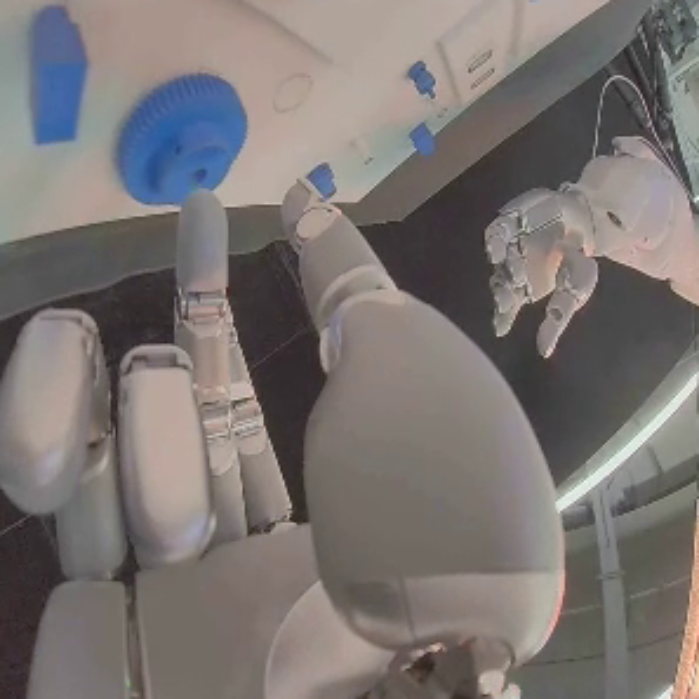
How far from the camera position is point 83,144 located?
0.084 metres

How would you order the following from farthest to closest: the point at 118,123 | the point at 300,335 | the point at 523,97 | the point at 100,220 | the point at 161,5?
the point at 300,335, the point at 523,97, the point at 100,220, the point at 118,123, the point at 161,5

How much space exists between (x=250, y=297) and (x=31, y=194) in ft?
2.523

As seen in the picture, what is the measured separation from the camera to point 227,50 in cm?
9.5

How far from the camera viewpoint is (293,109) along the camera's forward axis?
15.6 cm

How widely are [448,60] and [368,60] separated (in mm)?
75

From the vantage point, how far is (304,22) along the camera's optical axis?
93 millimetres

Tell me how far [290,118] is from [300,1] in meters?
0.082

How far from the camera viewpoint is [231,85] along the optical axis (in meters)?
0.111

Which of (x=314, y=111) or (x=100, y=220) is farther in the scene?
(x=314, y=111)

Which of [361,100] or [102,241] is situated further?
[361,100]

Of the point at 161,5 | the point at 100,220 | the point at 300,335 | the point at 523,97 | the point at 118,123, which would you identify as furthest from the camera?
the point at 300,335

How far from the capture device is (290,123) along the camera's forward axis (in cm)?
16.7

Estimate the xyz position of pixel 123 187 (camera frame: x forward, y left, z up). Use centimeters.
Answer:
(12.0, 10.8, 6.4)

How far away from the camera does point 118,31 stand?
0.059 meters

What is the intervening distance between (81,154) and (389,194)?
0.446 meters

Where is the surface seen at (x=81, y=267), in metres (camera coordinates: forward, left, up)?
(0.150, 0.166, 0.042)

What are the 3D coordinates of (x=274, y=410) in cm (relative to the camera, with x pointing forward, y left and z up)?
(82.4, 19.9, -13.2)

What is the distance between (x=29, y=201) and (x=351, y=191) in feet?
1.052

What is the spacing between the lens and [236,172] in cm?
17.9

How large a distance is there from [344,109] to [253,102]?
0.256 feet

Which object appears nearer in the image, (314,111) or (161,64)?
(161,64)

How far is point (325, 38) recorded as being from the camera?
10.7 centimetres
